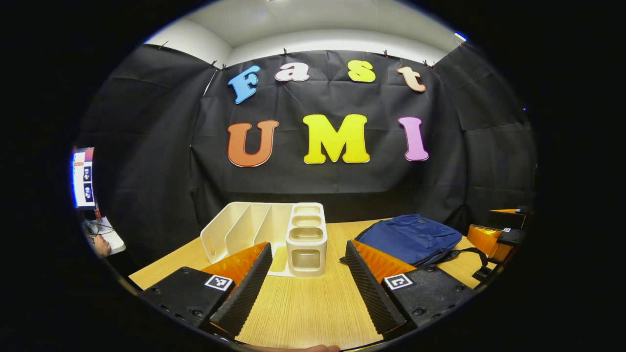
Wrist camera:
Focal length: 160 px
Estimate the camera's range to the white bookshelf organiser at 274,235. 0.518 metres.
The navy blue schoolbag at 410,238 vs the spot at pixel 220,114: is the first one farther from the camera? (Y/N) N.
What is the distance between the white bookshelf organiser at 274,235 and the navy blue schoolbag at 410,238, measured point to point? 0.484 metres.
